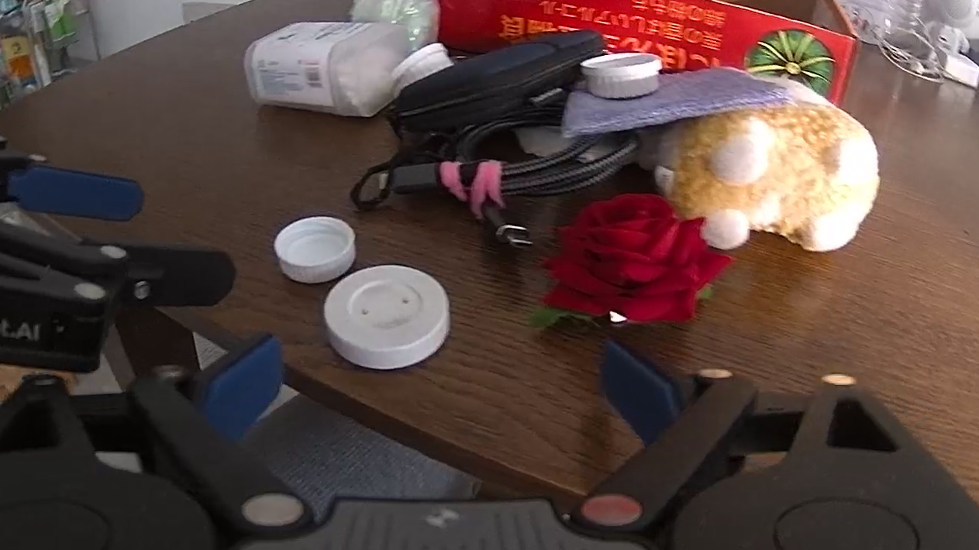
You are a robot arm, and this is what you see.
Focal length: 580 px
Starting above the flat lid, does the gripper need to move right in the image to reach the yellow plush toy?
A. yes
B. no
A. yes

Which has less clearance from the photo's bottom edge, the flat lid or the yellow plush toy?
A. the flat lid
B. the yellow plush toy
A. the flat lid

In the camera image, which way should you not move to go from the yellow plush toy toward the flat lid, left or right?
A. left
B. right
B. right

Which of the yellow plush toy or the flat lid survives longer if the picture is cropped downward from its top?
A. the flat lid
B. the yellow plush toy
A. the flat lid

